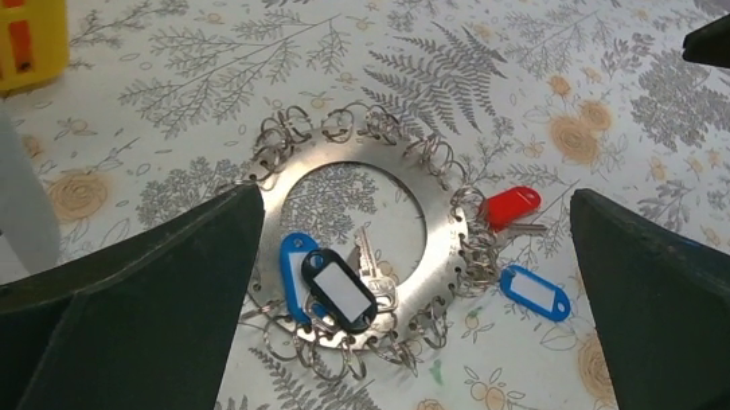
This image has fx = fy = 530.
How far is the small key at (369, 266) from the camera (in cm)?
30.2
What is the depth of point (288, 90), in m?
0.350
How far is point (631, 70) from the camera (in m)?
0.498
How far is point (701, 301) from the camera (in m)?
0.082
